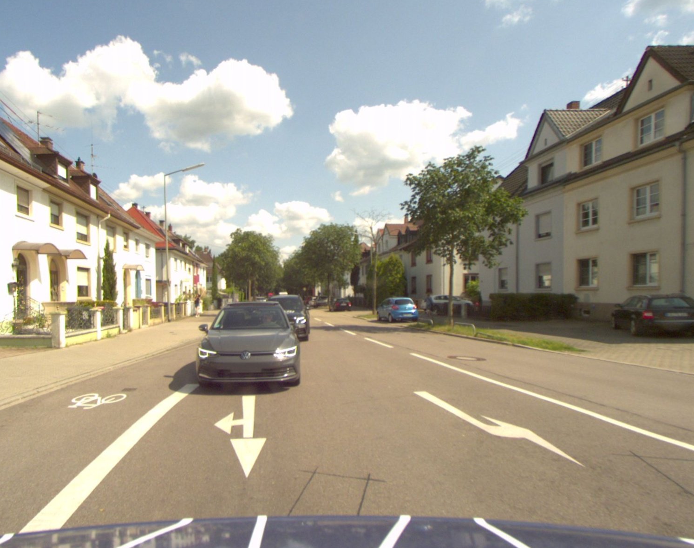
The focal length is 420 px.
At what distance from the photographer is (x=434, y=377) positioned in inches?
351

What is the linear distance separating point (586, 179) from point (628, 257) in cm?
464

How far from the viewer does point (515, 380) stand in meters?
8.90

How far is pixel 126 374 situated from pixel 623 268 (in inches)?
877

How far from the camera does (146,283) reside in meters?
30.9

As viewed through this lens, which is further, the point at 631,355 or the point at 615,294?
the point at 615,294

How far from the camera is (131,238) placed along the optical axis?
2763cm

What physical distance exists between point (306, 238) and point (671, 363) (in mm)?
44916

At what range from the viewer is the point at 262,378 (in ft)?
20.3

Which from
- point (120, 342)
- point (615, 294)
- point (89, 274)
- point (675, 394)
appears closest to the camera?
point (675, 394)

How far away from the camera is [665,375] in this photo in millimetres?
10588

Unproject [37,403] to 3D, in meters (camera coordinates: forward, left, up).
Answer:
(5.83, 4.99, -2.07)

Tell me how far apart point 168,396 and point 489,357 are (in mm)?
8943

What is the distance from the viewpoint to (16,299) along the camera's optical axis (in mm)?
13735

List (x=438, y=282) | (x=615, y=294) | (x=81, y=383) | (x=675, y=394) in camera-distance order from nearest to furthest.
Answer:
(x=81, y=383), (x=675, y=394), (x=615, y=294), (x=438, y=282)

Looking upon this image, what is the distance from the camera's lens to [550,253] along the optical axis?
27498 mm

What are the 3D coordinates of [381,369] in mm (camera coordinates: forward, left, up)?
(9633, -649, -2153)

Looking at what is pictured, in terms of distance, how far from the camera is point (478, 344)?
1631 cm

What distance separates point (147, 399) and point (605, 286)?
907 inches

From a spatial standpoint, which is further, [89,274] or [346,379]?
[89,274]

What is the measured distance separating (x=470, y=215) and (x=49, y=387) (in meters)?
15.9

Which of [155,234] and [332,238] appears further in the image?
[332,238]

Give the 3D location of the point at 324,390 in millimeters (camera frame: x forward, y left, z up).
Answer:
(7516, 471, -2089)
